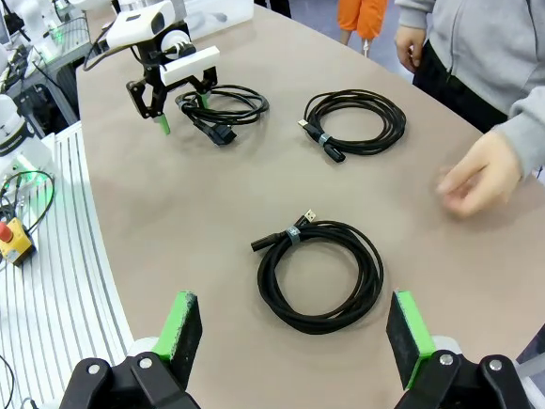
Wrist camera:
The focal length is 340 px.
* **estimated depth of the point at column 56, row 262:** 61.9 centimetres
* **the tan table located at column 158, row 228 range from camera:** 44.7 centimetres
* **depth order the point at column 88, row 17 vs the point at column 122, row 259 - farther:** the point at column 88, row 17
